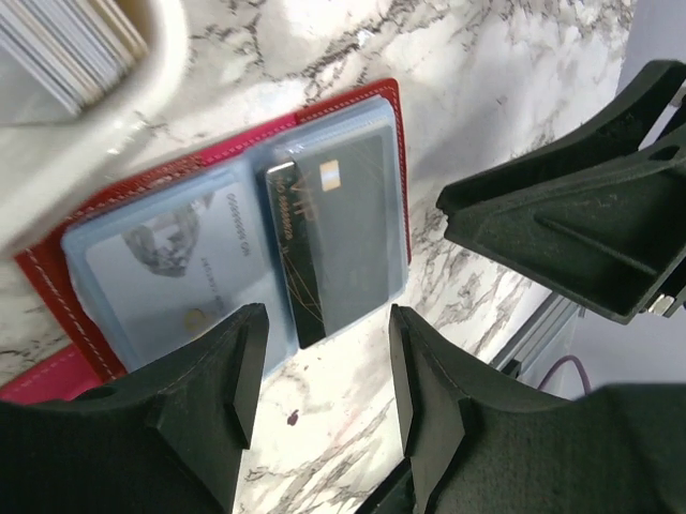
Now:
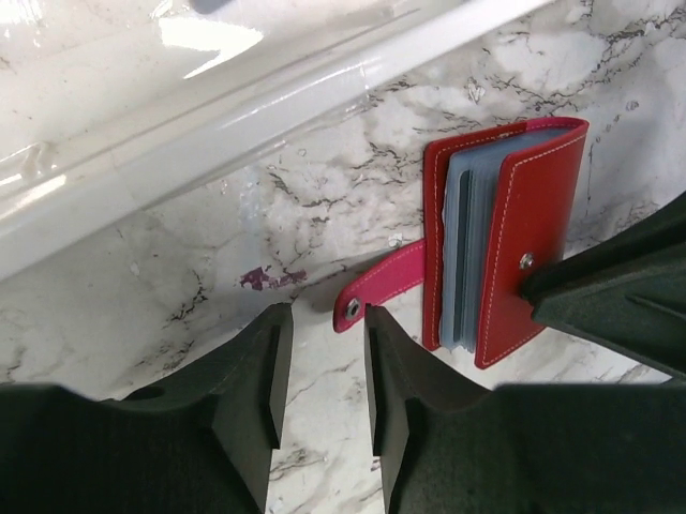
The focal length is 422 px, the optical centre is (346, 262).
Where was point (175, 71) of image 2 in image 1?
out of view
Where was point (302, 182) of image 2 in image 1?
out of view
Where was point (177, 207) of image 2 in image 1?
out of view
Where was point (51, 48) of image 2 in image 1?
out of view
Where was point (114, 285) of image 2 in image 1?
out of view
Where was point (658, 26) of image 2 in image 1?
[376, 30]
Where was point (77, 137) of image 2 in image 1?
out of view
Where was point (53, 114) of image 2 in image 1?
out of view
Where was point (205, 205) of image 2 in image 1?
out of view
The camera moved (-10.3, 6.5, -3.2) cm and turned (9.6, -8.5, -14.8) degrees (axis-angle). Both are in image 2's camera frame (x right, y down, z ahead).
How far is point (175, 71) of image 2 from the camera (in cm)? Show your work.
In image 1: out of view, so can't triangulate
Depth by eye ≈ 11.3 cm
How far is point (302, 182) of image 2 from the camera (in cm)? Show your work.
In image 1: out of view, so can't triangulate
Depth by eye ≈ 14.6 cm
